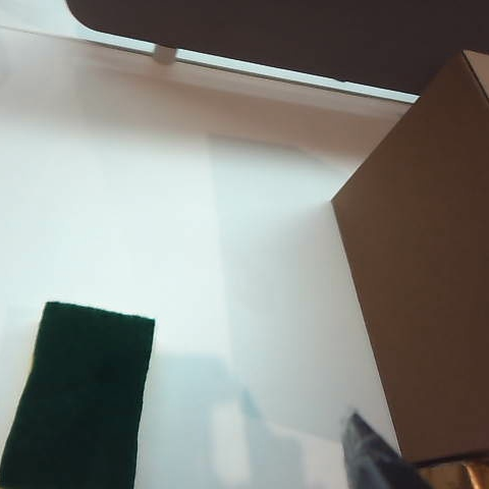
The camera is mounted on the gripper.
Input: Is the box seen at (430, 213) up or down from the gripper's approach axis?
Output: You'd move down.
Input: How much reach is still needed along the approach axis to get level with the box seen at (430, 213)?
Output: Something like 230 millimeters.
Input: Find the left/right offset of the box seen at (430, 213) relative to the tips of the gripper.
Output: Should be 160 millimeters right.
